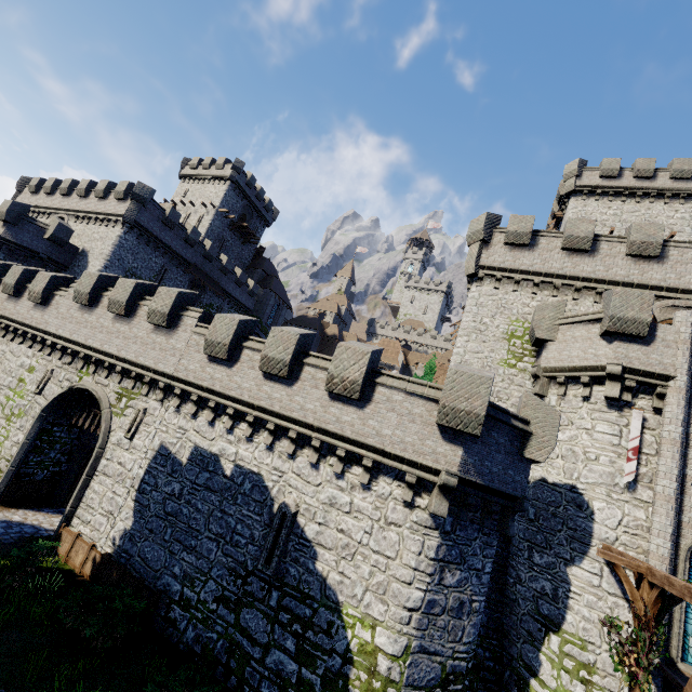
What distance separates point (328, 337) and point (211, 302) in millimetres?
25321

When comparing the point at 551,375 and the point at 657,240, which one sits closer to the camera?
the point at 551,375

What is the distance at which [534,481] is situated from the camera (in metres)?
15.1

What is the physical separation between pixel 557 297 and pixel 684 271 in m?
5.63

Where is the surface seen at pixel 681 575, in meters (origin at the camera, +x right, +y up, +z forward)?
(11.06, -7.57, 11.40)

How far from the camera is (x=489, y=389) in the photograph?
10445 mm

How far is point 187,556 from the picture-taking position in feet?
42.0

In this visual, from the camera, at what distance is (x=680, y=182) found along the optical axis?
2908 centimetres

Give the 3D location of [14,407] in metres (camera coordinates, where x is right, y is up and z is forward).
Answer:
(-17.78, -3.28, 18.56)

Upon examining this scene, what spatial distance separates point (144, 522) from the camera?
13.8 metres

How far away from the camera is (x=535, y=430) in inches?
466

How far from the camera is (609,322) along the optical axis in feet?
45.8

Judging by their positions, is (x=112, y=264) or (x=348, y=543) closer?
(x=348, y=543)

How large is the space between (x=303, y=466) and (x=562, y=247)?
18.1 meters

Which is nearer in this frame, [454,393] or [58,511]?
[454,393]

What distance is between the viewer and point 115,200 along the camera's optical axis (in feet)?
108

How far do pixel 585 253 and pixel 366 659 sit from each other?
21.0m

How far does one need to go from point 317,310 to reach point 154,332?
54.4 meters

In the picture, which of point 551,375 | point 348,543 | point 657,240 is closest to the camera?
point 348,543

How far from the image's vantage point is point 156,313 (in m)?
16.2

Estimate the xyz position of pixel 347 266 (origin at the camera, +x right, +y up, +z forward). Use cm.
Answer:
(37, 1832, 7975)

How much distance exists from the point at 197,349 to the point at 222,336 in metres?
1.75

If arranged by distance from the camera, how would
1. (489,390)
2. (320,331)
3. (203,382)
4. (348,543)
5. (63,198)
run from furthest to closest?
(320,331) → (63,198) → (203,382) → (348,543) → (489,390)
